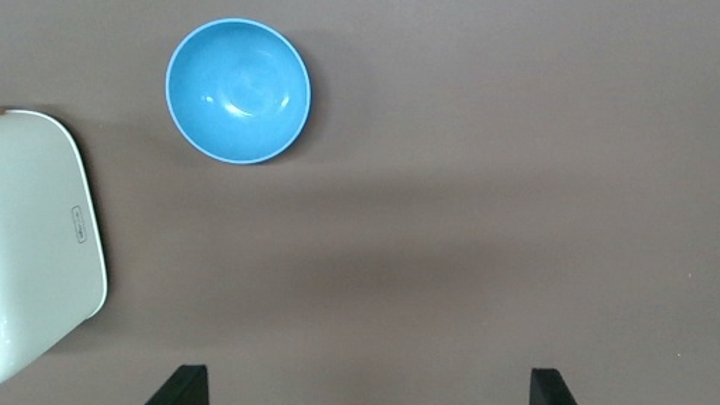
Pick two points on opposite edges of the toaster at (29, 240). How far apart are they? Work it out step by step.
Physical size ≈ 23.7 cm
Edges: (29, 111), (29, 363)
Size in the image = 363 - 111 = 252 px
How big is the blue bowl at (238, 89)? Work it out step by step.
Physical size ≈ 13.5 cm
Edges: (238, 18), (238, 162)
Size in the image = 162 - 18 = 144 px
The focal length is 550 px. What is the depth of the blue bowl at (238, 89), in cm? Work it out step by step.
Distance from the camera = focal length · physical size / size in the image = 550 · 13.5 / 144 = 51.6 cm
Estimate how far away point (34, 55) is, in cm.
54.8
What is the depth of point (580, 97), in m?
0.560
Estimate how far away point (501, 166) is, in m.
0.575
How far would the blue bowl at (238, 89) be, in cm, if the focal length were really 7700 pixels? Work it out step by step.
Distance from the camera = focal length · physical size / size in the image = 7700 · 13.5 / 144 = 721.9 cm
